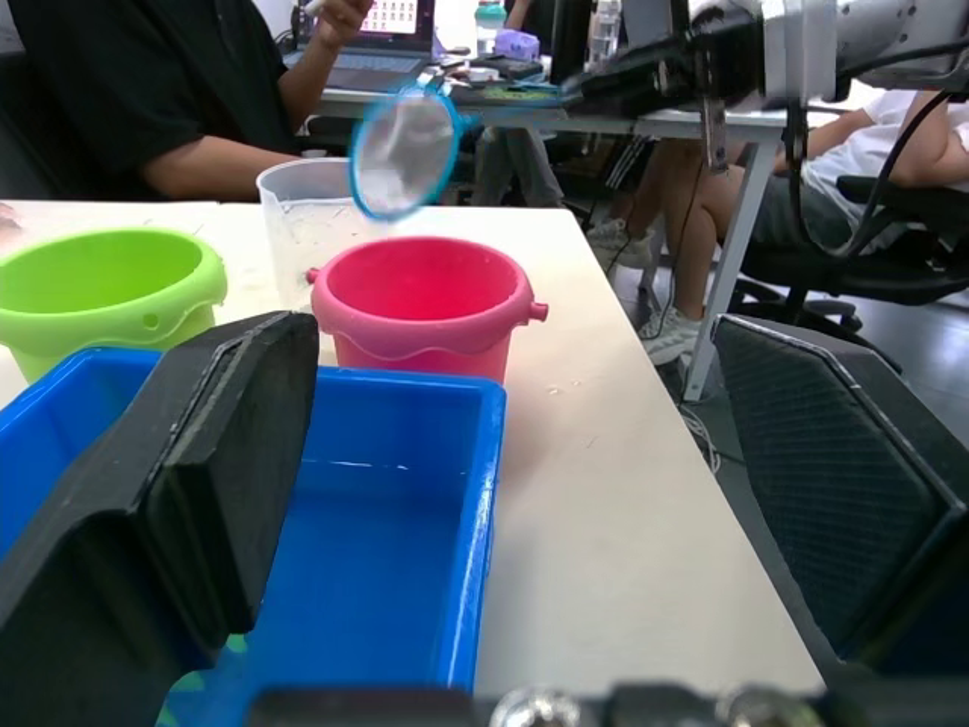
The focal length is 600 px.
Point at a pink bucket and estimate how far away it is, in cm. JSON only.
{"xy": [409, 303], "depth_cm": 35.7}
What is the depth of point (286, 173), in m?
0.38
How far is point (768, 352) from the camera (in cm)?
8.3
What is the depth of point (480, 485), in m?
0.21
